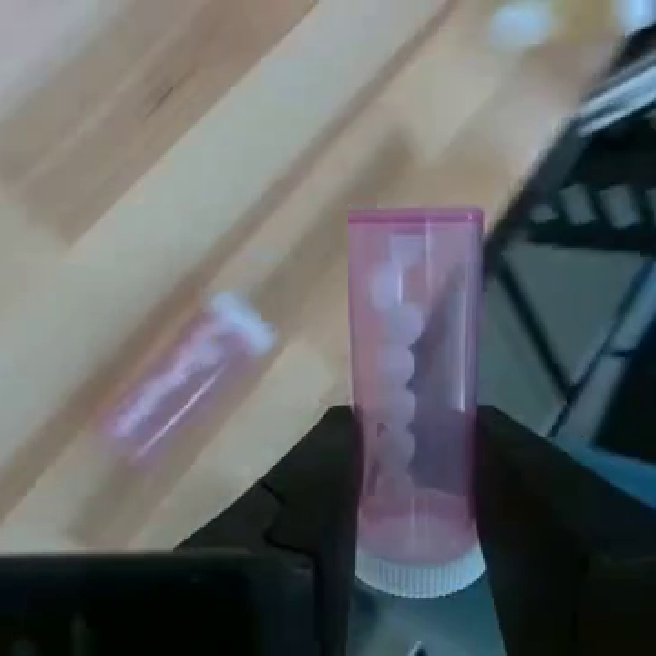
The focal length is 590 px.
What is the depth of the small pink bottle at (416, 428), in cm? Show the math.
True size: about 6.3 cm
Edges: (415, 210), (417, 596)
Size in the image = sqrt((417 - 415)^2 + (596 - 210)^2) = 386 px
Depth = focal length * true size / size in the image = 590 * 6.3 / 386 = 9.6 cm
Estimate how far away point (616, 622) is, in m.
0.054
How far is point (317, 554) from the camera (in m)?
0.061
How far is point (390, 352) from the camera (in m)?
0.093
